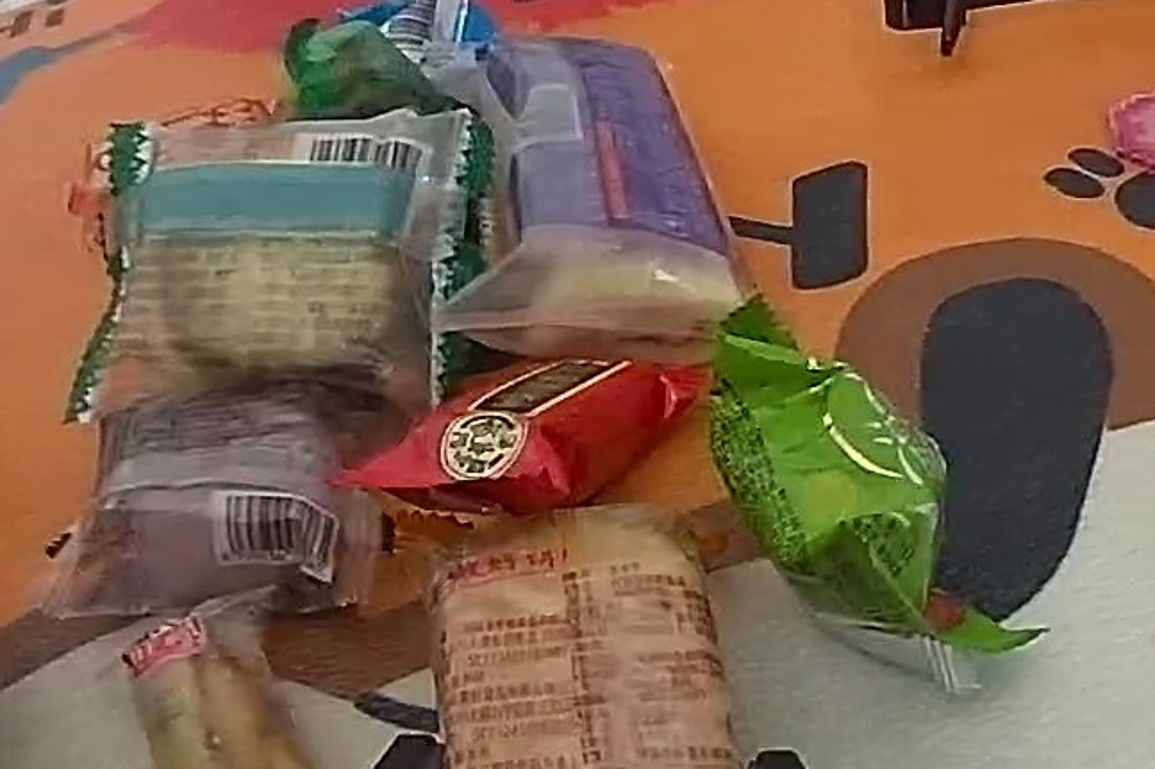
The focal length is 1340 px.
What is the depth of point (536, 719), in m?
0.139
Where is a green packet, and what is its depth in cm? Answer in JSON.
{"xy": [836, 479], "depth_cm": 17.5}
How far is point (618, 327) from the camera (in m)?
0.232
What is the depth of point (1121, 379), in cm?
22.4
